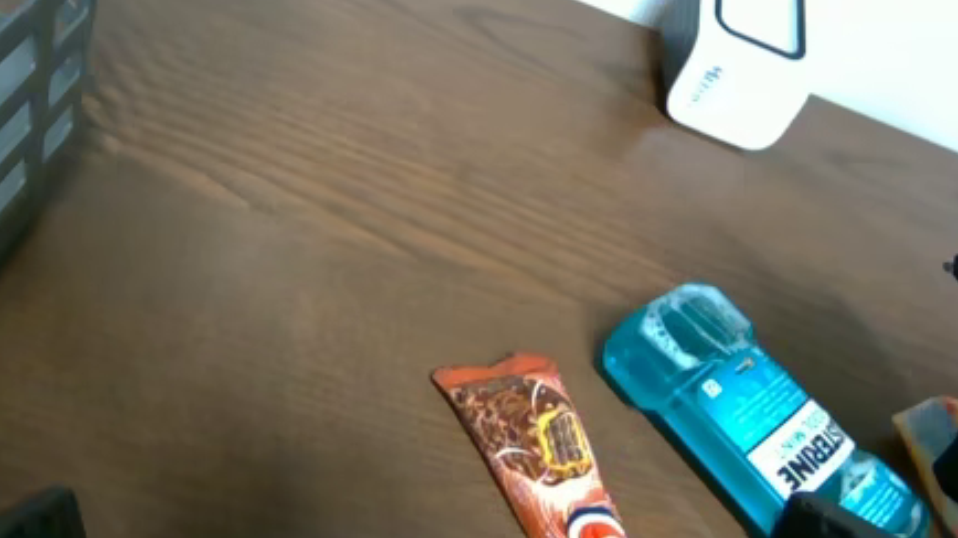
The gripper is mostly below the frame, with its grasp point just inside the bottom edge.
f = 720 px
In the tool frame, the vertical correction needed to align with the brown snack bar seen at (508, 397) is 86mm down.
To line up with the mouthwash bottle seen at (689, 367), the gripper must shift right.
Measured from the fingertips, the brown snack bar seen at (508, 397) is 178mm away.
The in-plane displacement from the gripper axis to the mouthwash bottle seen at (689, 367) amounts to 109mm right and 88mm down.
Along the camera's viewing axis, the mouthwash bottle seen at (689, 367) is 291mm out.
